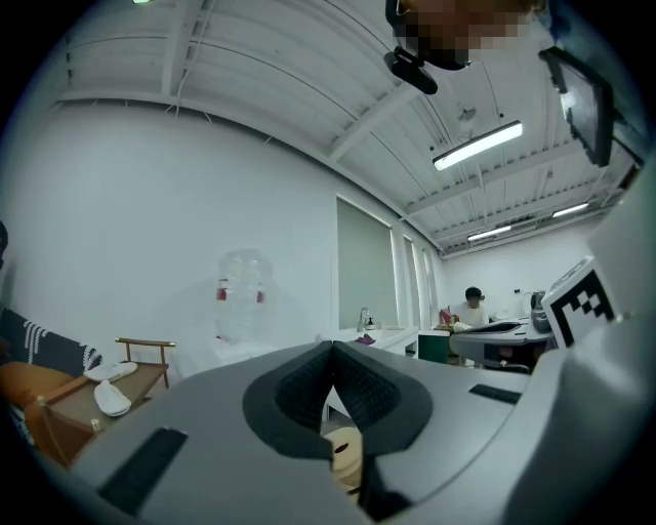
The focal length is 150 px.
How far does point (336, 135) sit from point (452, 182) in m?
2.06

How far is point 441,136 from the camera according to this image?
1384 mm

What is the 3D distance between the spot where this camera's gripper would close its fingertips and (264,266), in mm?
821

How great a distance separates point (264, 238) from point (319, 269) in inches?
22.39

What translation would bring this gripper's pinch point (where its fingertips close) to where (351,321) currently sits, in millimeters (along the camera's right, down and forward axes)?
(202, 599, 1562)

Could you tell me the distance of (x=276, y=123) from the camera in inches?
51.96

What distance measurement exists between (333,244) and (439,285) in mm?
3969

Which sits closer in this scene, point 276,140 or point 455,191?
point 276,140

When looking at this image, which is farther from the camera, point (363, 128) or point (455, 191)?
point (455, 191)

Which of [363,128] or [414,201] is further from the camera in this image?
[414,201]

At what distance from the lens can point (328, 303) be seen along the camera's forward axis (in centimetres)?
145.3

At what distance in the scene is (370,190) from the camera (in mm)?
2217

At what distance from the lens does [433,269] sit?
3.87 metres

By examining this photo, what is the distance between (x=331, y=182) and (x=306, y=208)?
691 millimetres

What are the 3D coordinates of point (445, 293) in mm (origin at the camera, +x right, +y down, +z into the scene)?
(3669, 995, 4368)

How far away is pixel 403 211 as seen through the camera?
2776 mm

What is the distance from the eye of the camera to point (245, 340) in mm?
658

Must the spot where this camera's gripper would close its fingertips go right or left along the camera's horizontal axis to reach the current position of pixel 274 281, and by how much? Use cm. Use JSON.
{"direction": "left", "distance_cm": 45.8}

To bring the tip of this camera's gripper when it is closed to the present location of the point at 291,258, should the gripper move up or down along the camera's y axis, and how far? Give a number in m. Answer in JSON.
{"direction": "up", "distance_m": 0.090}

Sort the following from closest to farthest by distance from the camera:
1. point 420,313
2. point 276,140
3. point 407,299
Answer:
point 276,140 < point 407,299 < point 420,313

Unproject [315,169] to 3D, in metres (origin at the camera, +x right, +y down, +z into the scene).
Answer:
(-0.216, -1.183, 1.789)

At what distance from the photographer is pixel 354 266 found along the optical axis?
76.04 inches

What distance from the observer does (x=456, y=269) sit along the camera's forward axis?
439.9cm

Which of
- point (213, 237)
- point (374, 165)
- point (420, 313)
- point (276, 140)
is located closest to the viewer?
point (213, 237)

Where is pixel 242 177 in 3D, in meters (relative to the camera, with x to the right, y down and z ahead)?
(-0.792, -0.754, 1.162)

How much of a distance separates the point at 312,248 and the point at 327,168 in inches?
50.09

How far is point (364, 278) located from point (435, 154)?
2.01 m
